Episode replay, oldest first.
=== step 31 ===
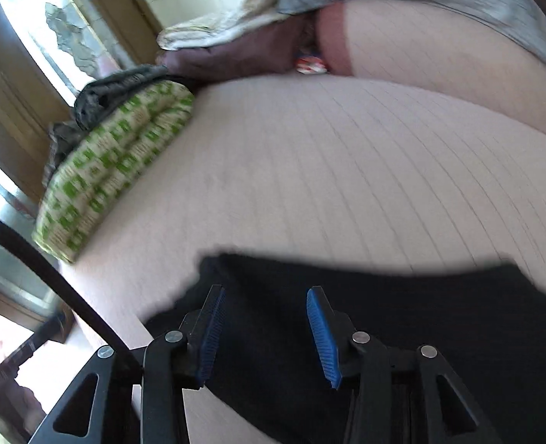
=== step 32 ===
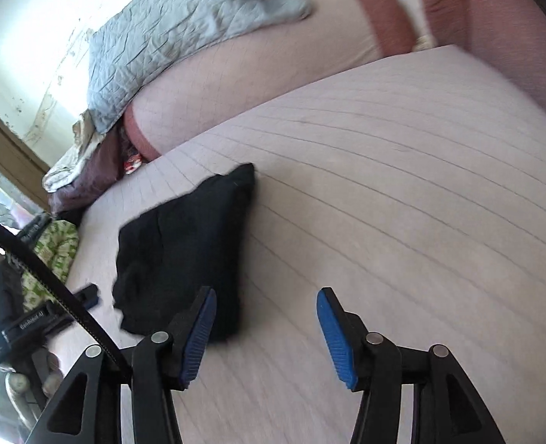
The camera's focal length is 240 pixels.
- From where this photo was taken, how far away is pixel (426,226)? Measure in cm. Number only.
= 16.4
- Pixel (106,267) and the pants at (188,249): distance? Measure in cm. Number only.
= 32.0
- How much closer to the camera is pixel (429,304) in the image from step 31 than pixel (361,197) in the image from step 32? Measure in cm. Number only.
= 7.1
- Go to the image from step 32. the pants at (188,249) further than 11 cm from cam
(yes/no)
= yes
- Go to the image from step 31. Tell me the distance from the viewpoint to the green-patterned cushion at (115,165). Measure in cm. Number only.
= 39.8
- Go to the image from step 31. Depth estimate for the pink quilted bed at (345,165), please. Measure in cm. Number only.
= 25.4
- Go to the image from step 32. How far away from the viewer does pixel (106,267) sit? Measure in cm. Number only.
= 38.3
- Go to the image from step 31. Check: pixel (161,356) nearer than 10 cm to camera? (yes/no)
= yes
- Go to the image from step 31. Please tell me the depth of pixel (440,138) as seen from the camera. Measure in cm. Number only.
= 23.1
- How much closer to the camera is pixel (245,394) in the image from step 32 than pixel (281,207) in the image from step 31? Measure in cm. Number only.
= 9.4
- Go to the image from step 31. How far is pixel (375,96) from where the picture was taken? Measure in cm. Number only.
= 33.2
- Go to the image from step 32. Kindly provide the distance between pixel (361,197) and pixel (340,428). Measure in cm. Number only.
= 19.3
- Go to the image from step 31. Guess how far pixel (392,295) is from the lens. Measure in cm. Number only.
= 15.7
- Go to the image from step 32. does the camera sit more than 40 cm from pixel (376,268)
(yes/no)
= no
